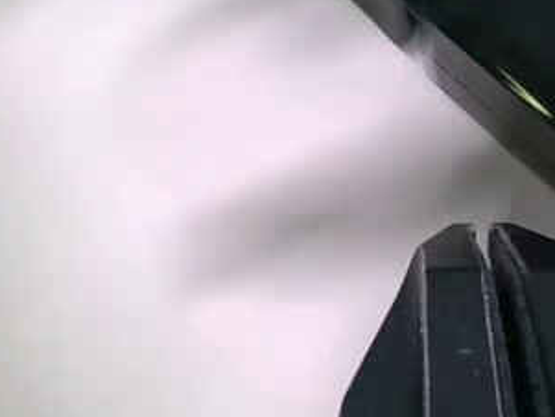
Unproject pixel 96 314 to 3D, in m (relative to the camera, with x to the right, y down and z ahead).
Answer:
(-0.031, 0.018, 0.133)

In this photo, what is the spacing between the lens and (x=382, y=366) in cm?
6.5

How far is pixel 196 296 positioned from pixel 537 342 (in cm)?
7.4

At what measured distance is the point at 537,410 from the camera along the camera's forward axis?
6.0 centimetres

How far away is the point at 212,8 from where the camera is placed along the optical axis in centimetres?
13.9

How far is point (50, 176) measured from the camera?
14.3cm

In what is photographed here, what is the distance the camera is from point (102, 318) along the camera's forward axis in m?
0.13

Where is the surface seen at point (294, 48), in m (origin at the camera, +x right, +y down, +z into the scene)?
(0.003, -0.029, 0.133)

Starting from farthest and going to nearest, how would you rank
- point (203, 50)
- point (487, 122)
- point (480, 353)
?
point (203, 50)
point (487, 122)
point (480, 353)

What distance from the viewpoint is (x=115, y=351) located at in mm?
131

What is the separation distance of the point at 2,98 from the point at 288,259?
6.8 cm

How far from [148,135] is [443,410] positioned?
0.299ft

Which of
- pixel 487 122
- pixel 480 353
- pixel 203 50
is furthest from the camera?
pixel 203 50

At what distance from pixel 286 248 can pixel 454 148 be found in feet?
0.11

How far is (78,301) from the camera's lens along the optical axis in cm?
13.5

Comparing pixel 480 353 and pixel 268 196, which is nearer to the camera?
pixel 480 353

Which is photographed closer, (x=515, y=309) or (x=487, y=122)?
(x=515, y=309)

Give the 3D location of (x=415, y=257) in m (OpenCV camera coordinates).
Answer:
(0.015, 0.005, 0.077)

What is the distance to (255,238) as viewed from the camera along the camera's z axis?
0.13 m

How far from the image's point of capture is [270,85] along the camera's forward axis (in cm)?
13.2

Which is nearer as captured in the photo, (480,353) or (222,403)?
(480,353)
